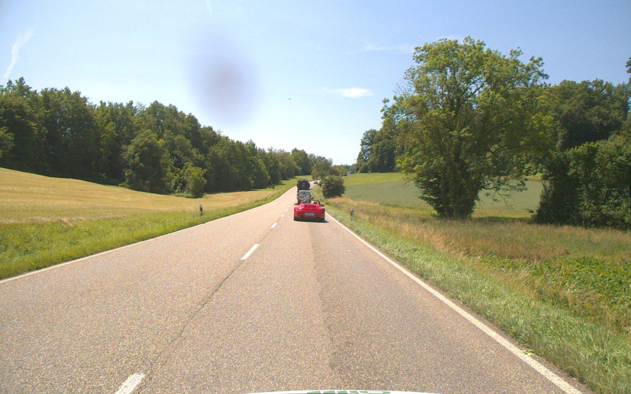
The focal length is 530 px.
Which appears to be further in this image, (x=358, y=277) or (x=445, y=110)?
(x=445, y=110)

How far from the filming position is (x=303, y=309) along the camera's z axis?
7.15m

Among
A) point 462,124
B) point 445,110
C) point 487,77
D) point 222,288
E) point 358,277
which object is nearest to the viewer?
point 222,288

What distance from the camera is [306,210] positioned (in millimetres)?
30137

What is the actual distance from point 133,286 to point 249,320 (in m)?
3.01

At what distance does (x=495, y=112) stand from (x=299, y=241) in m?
46.1

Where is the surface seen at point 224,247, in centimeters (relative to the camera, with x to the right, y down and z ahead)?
(-276, 147, 1528)

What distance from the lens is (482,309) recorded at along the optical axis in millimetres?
7253

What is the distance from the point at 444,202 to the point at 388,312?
187 ft

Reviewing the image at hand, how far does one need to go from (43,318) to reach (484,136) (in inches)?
2239

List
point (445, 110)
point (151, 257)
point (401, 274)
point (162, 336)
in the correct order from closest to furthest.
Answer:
point (162, 336) → point (401, 274) → point (151, 257) → point (445, 110)

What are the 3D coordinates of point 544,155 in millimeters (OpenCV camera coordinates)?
(24867, -4052, 59040)

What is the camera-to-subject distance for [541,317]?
6221mm

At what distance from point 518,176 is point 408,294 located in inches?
1904

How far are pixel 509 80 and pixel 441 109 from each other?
27.4ft

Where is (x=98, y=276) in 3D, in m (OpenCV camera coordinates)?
(-4.02, 1.42, 9.59)

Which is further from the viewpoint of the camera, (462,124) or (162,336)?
(462,124)

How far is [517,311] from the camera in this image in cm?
672

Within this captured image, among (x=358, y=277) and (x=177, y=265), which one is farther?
(x=177, y=265)

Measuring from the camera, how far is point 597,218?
53.0 meters

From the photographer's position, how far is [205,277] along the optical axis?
966 cm

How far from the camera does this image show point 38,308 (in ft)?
22.4

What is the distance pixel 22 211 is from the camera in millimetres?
17807
